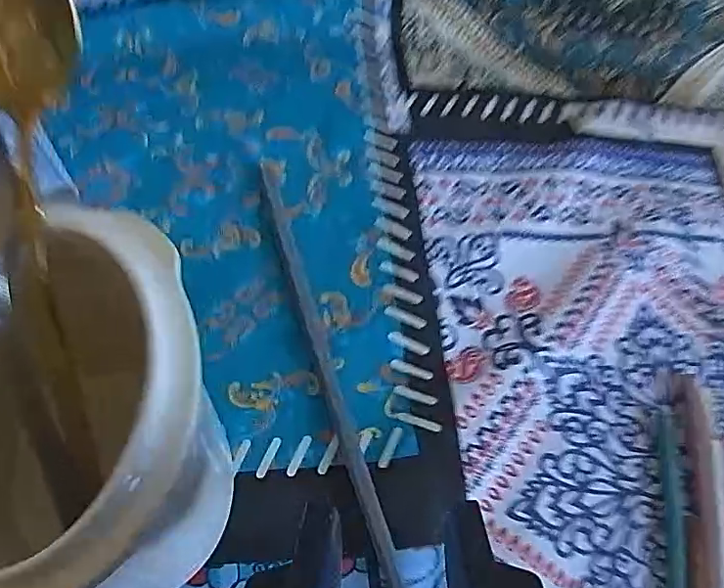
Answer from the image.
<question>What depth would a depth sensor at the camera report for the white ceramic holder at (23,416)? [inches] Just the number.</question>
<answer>5.2</answer>
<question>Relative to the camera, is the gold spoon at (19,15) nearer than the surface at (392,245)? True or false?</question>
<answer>true</answer>
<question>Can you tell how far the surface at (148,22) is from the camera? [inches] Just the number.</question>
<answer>11.1</answer>
